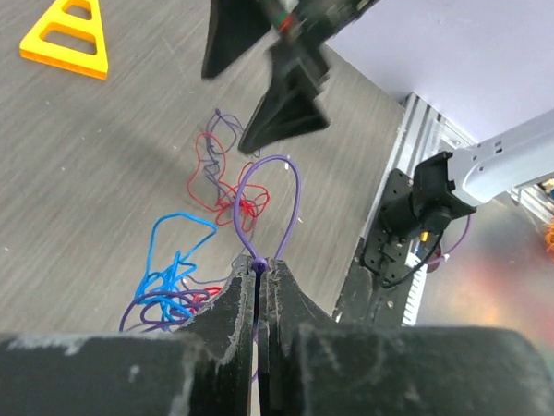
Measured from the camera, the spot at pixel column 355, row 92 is 72.5 centimeters away.
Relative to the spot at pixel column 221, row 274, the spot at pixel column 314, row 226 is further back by 9.1 centimeters.
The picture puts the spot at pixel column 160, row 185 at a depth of 48.6 centimeters.
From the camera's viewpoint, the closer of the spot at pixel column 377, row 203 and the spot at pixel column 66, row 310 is the spot at pixel column 66, row 310.
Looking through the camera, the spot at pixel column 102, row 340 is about 3.3 centimeters away.
